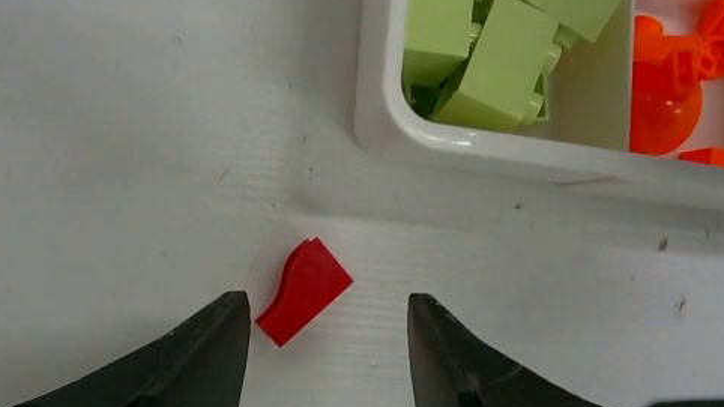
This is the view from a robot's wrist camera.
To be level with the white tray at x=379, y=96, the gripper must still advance 4 centimeters.
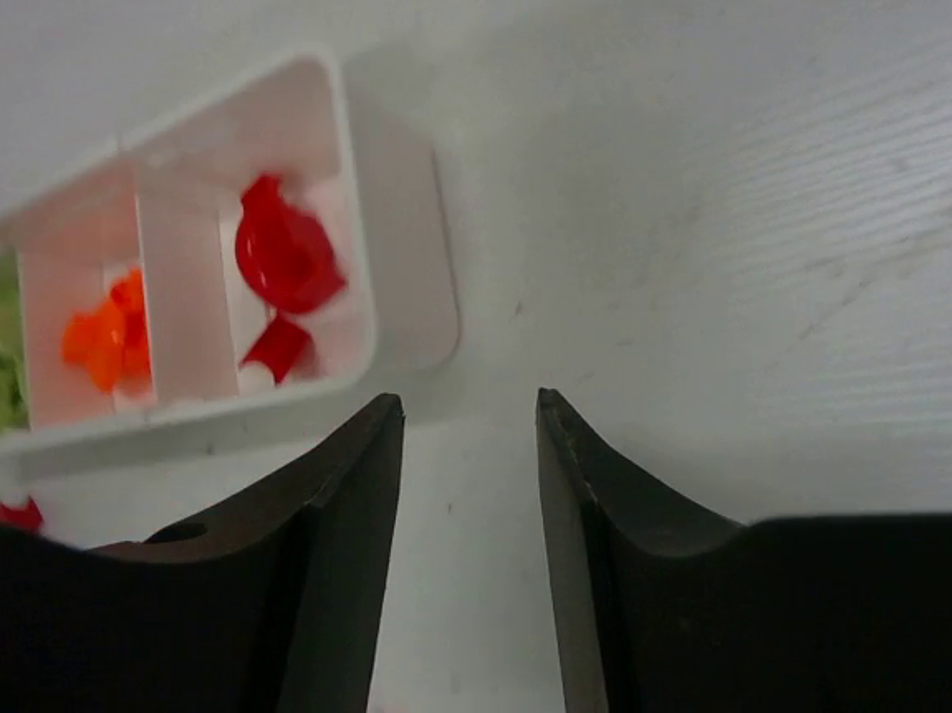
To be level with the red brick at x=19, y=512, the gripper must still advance 6 centimeters.
